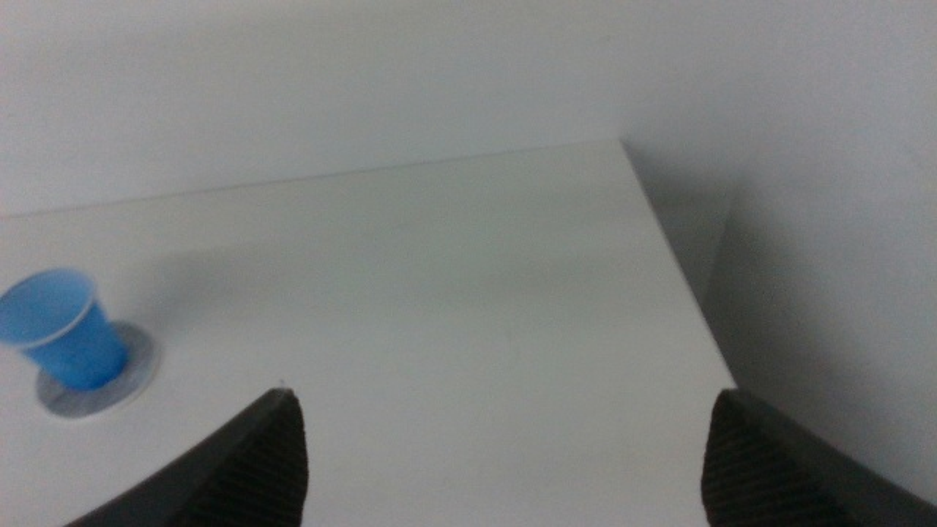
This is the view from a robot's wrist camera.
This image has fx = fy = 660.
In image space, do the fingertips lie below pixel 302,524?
no

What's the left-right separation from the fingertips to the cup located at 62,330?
28.9 centimeters left

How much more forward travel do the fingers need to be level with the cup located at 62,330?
31.4 centimeters

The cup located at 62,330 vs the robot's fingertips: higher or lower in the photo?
higher

